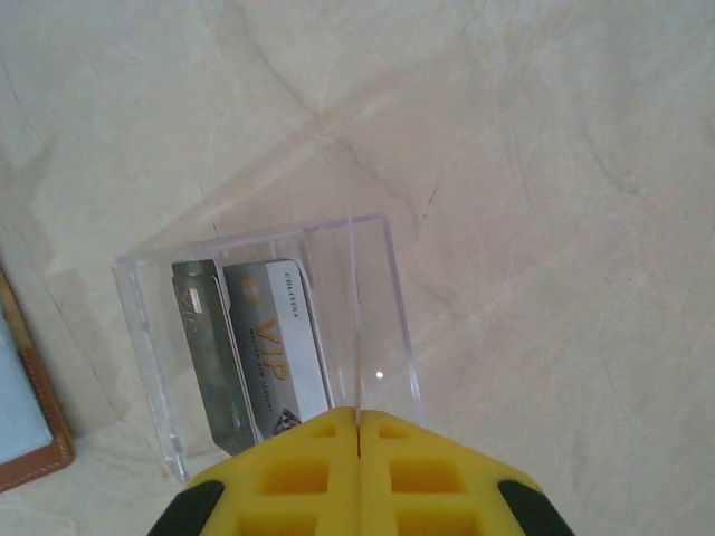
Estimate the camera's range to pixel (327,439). 7.7 centimeters
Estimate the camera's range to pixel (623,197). 27.0 centimeters
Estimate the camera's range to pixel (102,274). 20.5 centimeters
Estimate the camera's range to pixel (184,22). 20.5 centimeters
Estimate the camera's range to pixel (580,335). 27.1 centimeters
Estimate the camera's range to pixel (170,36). 20.4 centimeters
